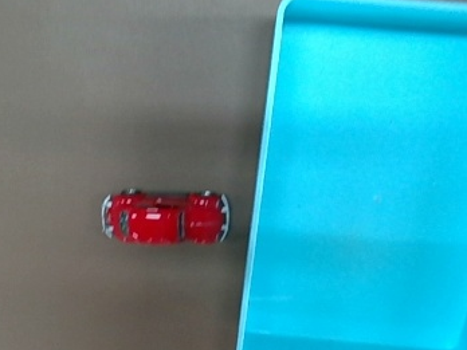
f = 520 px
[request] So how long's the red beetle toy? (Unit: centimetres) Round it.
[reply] It's about 11 centimetres long.
